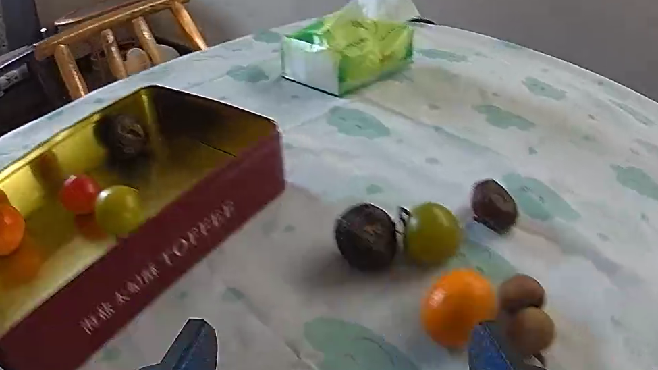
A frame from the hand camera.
If this photo were flipped upside down, would the green tissue pack appear above the green tomato near (432, 228)?
no
If the green tomato near (432, 228) and the green tissue pack swapped places, would the green tomato near (432, 228) look smaller to the camera afterward?
yes
Would the green tissue pack need a longer hook than the green tomato near (432, 228) to pull it in to the camera?
yes
Holding which one near the lens would let the robot see less of the scene, the green tomato near (432, 228) or the green tissue pack?
the green tissue pack
If the length of the green tissue pack is found by multiplying the length of the green tomato near (432, 228) by some factor, would a factor bigger than 1 be wrong?
no
Would the fruit group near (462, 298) be in the half of this photo touching the neighbouring image if the neighbour went on the right?
yes
